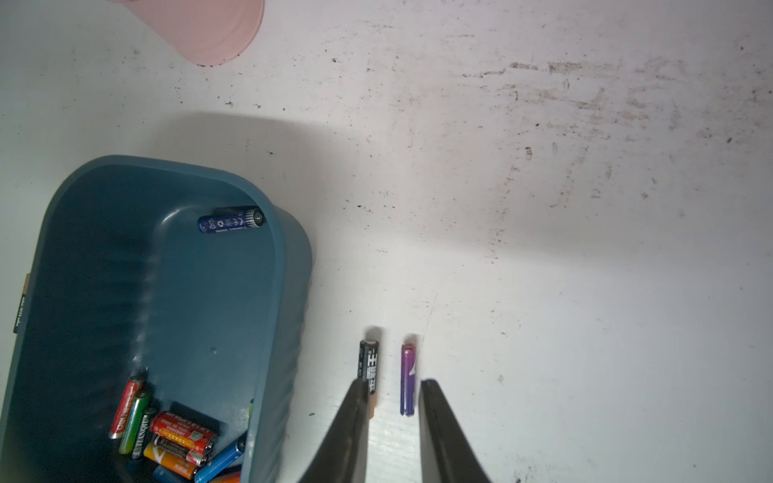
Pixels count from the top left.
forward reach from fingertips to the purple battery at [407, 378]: 6.6 centimeters.
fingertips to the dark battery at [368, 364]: 9.8 centimeters.
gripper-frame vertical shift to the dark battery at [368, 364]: Down 6.8 centimeters.
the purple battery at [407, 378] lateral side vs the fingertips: Right.
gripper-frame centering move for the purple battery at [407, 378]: Right 1.3 centimeters, down 7.6 centimeters.
